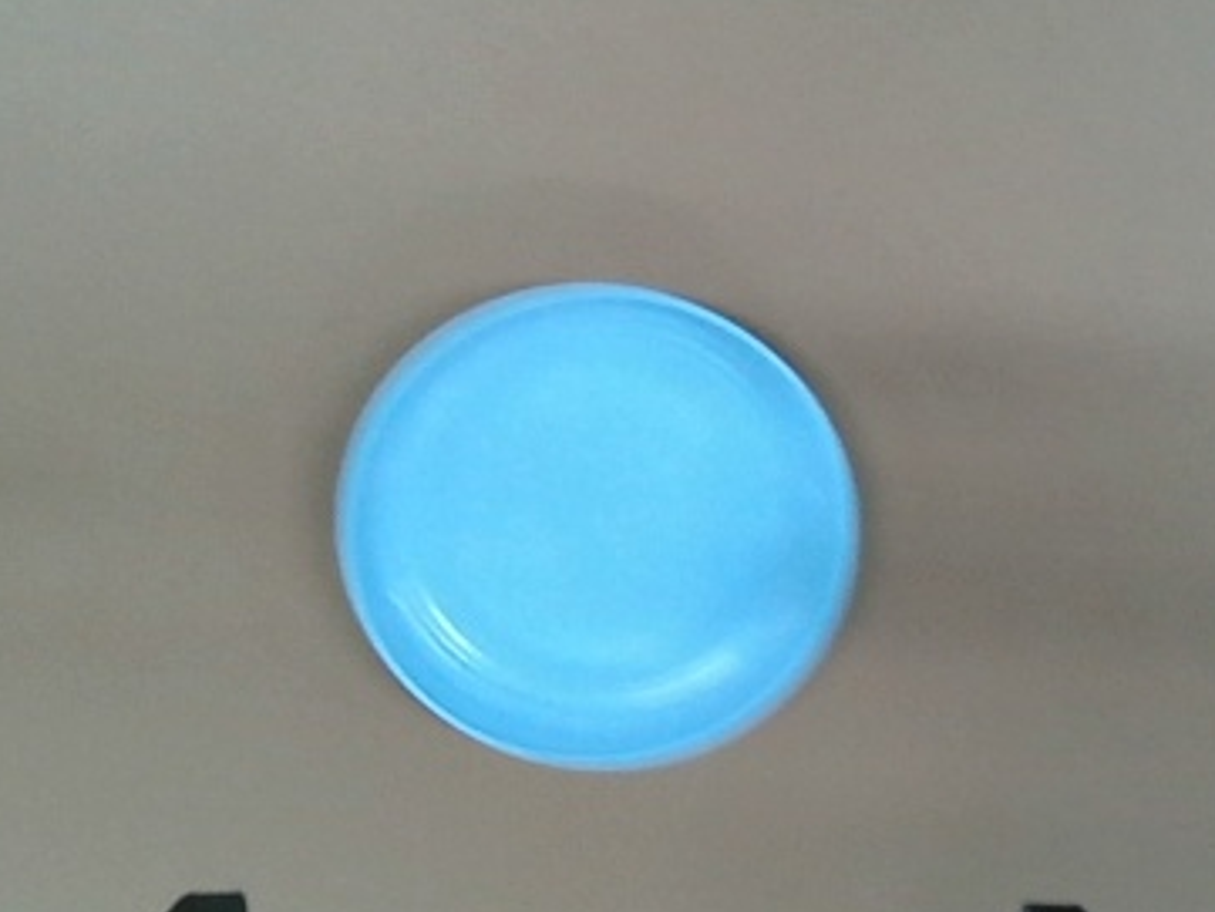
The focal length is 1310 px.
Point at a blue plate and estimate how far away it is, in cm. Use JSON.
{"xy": [600, 499], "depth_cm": 52.1}
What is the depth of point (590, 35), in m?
0.477
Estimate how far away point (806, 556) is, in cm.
52.4
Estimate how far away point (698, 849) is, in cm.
57.5
